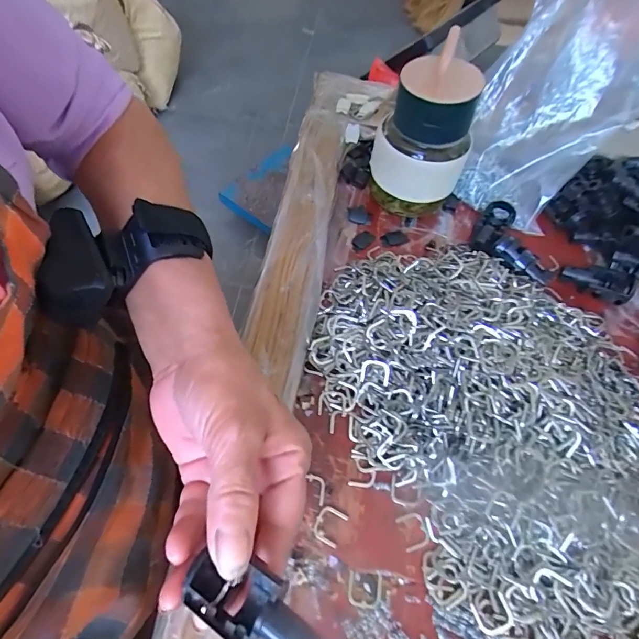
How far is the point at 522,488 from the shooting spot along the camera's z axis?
22.3 cm

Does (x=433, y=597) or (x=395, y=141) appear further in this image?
(x=395, y=141)

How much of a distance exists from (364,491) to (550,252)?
0.897 ft

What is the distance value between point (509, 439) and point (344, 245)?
0.651ft

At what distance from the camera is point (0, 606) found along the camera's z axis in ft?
0.717

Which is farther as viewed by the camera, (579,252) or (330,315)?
(579,252)

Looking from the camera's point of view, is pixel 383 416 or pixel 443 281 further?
pixel 443 281

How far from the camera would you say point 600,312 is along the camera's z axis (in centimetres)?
33.4

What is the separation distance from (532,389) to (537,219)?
7.56 inches

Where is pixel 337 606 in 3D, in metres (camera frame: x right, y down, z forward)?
(0.010, 0.153, 0.215)

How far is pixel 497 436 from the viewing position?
0.762 ft

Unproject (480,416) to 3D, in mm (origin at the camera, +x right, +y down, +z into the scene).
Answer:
(93, 56, 234)

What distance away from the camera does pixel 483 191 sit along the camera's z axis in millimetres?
378

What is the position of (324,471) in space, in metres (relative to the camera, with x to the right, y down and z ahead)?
(0.003, 0.095, 0.252)

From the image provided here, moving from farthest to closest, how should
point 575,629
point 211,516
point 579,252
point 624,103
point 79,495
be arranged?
point 579,252 > point 624,103 > point 79,495 > point 575,629 > point 211,516

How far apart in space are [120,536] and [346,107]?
17.24 inches

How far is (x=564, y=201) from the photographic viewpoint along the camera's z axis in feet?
1.265

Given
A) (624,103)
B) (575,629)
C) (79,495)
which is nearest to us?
(575,629)

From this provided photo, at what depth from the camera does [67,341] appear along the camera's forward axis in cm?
27.3

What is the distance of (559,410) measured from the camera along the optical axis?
0.237m

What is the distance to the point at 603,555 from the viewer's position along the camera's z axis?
223mm

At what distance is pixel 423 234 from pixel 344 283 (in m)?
0.101

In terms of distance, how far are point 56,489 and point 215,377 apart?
0.143 meters
